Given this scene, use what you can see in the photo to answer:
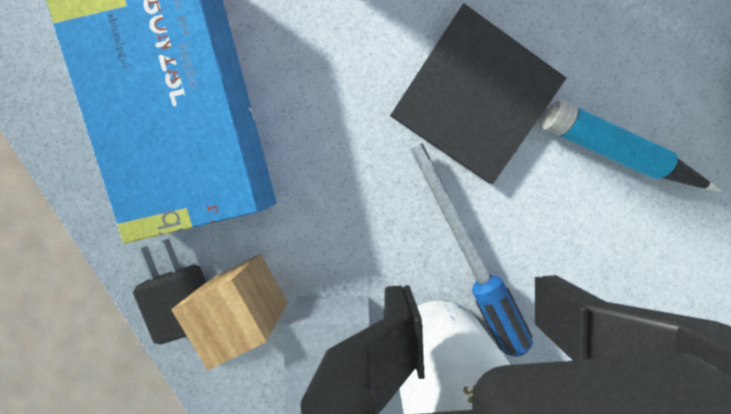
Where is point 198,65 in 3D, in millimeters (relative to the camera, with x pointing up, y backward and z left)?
(62, -163, 74)

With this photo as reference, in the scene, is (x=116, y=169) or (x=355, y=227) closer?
(x=116, y=169)

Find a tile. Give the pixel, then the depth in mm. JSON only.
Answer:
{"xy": [477, 95], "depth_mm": 195}

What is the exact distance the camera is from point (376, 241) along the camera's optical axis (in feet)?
0.693

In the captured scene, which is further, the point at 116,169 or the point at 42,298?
the point at 42,298

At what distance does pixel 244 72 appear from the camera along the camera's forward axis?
0.655 feet

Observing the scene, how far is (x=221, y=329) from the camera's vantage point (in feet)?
0.545

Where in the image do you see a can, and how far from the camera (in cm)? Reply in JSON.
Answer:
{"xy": [450, 360], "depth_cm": 14.9}

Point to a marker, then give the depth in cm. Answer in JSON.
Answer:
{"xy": [620, 145], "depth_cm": 19.0}

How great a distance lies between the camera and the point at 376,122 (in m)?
0.204

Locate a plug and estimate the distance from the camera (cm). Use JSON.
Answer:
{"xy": [165, 293], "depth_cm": 19.2}

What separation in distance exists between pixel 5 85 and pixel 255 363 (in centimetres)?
20.4

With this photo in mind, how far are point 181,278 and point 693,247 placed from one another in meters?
0.288

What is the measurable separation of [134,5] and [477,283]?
213 mm

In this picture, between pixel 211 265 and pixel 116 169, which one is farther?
pixel 211 265

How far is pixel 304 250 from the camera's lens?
0.694ft

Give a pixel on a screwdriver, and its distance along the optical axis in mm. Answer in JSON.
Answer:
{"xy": [485, 285], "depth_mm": 199}

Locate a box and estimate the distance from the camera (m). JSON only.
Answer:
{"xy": [163, 108], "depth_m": 0.165}

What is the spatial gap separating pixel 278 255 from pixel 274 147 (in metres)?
0.061

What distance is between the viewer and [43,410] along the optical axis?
0.449m

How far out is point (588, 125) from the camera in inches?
7.42

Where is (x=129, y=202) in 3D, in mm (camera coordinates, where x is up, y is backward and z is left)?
(2, -170, 108)

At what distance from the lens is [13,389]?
1.419 ft
